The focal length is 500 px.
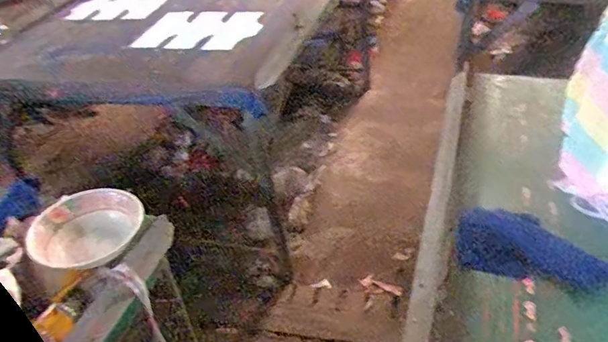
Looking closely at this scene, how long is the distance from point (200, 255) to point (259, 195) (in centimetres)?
45.1

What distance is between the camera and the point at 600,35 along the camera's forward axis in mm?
1042

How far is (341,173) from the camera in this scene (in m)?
2.745

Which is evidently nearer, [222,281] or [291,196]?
[222,281]

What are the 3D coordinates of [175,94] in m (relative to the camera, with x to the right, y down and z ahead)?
(-0.429, -0.256, 1.653)

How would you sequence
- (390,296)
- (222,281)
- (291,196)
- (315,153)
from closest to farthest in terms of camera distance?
(390,296) → (222,281) → (291,196) → (315,153)

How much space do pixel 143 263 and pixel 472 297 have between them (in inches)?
24.63

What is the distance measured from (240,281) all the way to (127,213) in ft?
4.410

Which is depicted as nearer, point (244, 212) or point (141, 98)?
point (141, 98)

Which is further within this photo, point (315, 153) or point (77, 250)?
point (315, 153)

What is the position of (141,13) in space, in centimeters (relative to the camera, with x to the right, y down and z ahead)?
(-81.7, -79.6, 249.6)

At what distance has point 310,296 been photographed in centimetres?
212.8

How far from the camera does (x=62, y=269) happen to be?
88.7 centimetres

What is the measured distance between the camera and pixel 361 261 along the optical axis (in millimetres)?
2314

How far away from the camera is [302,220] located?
2.466 meters

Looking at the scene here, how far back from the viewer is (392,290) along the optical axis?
79.67 inches

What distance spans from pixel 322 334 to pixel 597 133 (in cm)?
126.5

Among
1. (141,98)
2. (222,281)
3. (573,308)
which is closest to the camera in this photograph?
(573,308)

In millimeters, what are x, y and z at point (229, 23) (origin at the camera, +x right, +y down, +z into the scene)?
(-292, -580, 1949)

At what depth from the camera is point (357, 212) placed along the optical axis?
99.02 inches

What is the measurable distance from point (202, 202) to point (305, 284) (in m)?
0.923

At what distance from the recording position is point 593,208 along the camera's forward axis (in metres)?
1.001

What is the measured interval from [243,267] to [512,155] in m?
1.480
